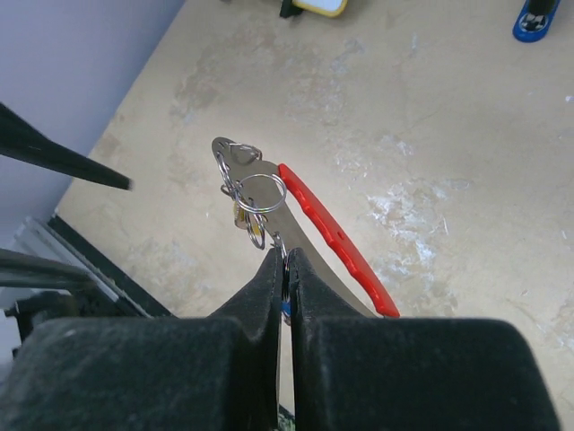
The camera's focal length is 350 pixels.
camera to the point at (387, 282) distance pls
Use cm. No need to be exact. 41 centimetres
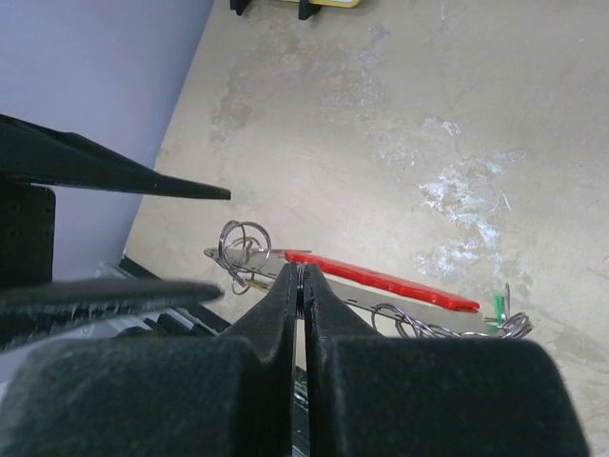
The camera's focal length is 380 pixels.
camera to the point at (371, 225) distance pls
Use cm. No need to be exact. 47 centimetres
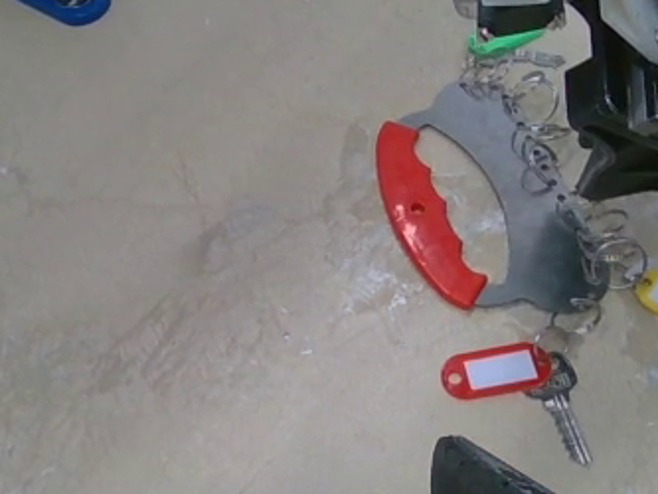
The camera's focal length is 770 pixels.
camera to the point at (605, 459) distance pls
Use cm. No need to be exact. 33 centimetres
